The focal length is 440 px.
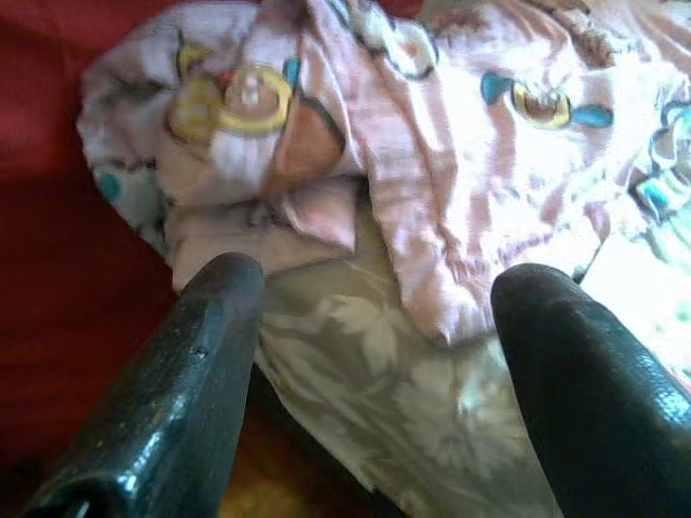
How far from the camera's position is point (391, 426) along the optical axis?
0.396 metres

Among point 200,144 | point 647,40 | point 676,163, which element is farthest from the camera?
point 647,40

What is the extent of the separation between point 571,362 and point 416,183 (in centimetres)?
33.0

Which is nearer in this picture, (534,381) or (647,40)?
(534,381)

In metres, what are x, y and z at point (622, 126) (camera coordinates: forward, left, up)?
(0.473, -0.300, 0.150)

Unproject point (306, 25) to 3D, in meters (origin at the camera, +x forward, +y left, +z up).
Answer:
(0.421, 0.045, 0.234)

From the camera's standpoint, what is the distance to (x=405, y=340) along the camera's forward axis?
361mm

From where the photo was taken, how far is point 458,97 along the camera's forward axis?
0.461 m

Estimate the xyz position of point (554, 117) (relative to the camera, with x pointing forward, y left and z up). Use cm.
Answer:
(48.4, -22.9, 16.4)

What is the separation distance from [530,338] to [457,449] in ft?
1.008

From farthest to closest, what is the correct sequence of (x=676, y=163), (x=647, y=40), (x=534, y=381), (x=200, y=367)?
(x=647, y=40)
(x=676, y=163)
(x=534, y=381)
(x=200, y=367)

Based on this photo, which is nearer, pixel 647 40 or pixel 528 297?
pixel 528 297

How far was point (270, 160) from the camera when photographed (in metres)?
0.356

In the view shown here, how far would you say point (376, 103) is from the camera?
405 mm

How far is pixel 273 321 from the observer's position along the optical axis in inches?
17.29

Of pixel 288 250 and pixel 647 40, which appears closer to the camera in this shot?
pixel 288 250

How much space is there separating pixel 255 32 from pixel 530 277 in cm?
42.1

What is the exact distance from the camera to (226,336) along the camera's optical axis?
0.068m

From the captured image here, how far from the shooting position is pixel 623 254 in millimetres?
409

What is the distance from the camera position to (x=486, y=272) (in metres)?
0.359

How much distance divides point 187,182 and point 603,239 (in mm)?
391

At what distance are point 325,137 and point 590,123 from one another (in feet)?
1.021

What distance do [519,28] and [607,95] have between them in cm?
31.1
